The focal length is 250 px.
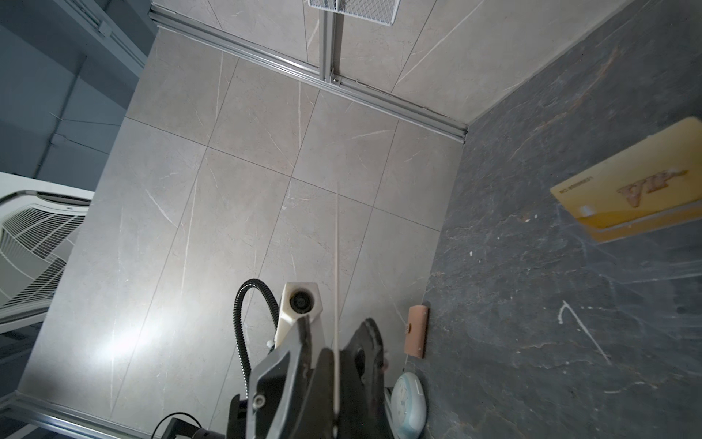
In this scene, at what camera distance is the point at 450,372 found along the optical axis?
1.442 ft

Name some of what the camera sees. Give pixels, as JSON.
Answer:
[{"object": "card", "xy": [635, 182]}]

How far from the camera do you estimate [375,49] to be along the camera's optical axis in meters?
0.565

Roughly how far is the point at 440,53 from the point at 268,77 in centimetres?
46.5

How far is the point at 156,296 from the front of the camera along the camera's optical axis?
648mm

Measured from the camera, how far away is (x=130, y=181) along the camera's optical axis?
672 mm

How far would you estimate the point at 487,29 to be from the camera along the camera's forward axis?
0.437 m

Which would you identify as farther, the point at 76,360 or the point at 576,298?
the point at 76,360

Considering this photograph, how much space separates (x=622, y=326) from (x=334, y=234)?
21.39 inches

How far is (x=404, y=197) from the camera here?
715mm

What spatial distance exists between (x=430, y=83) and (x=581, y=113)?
0.337m

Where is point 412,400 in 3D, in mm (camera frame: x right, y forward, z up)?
(144, 472, -324)

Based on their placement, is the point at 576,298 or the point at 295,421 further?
the point at 576,298

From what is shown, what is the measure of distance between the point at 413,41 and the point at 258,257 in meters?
0.602

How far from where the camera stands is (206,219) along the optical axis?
67.1 centimetres

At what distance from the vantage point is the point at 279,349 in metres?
0.175

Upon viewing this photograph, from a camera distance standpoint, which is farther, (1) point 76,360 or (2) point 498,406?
(1) point 76,360

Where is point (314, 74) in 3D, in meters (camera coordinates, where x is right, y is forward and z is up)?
(-0.068, 0.700, 0.385)
